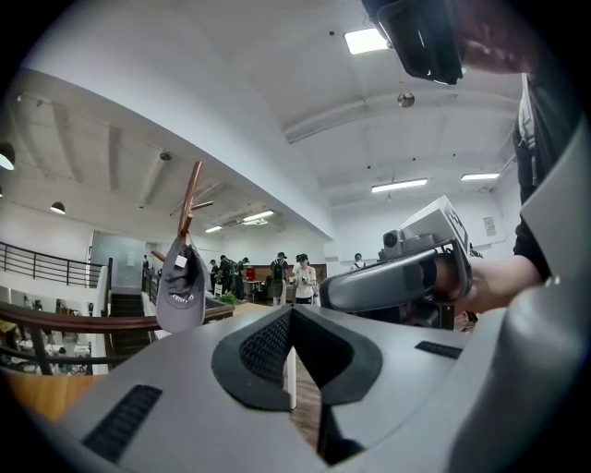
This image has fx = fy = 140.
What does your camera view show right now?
It shows a fisheye view past a grey gripper into a bright indoor space with white walls, where a cap hangs on a wooden stand, people stand in the background, and someone's arm is close by on the right.
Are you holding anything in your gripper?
No, there's nothing between your gripper's jaws.
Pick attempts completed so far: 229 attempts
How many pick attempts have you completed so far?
229 attempts
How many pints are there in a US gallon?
There are 8 pints in a US gallon.
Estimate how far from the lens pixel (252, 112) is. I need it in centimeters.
around 138.9 cm
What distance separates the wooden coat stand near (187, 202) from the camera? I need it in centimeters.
around 41.1 cm
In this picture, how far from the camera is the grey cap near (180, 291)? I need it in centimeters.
around 34.2 cm
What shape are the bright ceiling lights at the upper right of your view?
Long and rectangular
